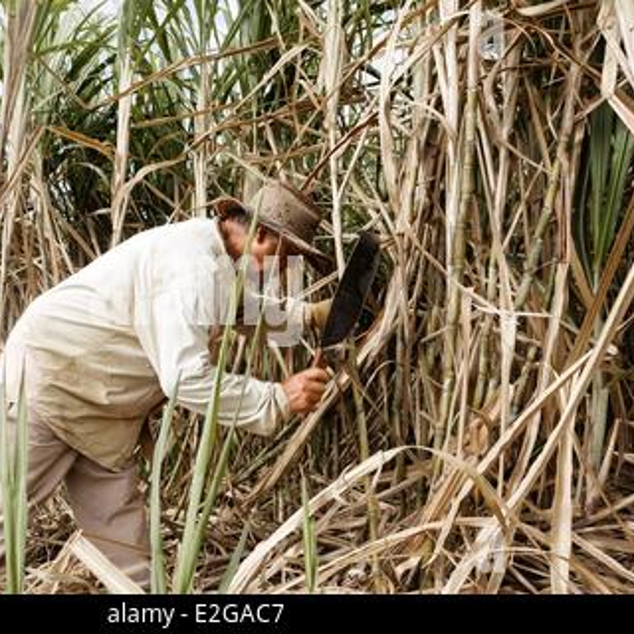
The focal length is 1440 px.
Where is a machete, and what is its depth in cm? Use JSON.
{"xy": [349, 296], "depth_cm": 356.2}
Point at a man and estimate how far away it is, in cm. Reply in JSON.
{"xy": [133, 373], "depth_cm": 391.5}
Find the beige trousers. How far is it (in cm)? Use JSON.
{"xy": [46, 472], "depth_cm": 405.3}
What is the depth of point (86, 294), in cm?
394.0
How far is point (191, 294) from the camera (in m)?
3.647
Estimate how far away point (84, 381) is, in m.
3.930
